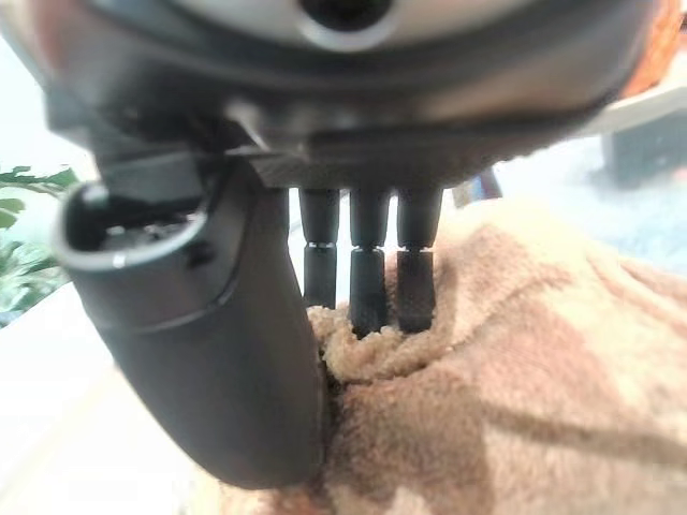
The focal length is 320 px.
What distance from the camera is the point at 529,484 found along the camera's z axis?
0.077 meters

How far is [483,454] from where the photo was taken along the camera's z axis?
0.265ft

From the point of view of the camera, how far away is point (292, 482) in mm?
77

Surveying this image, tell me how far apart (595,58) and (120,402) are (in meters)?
0.283

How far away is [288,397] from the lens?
0.218 feet

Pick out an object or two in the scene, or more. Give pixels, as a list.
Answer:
- bunched cloth [506, 430]

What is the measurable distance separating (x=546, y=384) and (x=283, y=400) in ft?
0.224

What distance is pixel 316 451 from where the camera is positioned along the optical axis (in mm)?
77

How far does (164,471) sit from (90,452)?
0.292ft

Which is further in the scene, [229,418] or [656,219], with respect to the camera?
[656,219]

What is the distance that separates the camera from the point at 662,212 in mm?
202

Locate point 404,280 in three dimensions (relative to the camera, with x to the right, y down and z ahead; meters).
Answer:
(0.019, 0.004, 0.105)

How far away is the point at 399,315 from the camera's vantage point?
4.01 inches

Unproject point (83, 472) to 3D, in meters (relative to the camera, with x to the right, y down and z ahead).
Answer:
(-0.156, 0.121, 0.190)

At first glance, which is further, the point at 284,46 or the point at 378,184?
the point at 378,184

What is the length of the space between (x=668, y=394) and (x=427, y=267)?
0.067 metres

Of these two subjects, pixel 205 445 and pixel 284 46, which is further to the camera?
pixel 205 445

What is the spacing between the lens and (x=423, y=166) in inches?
2.43
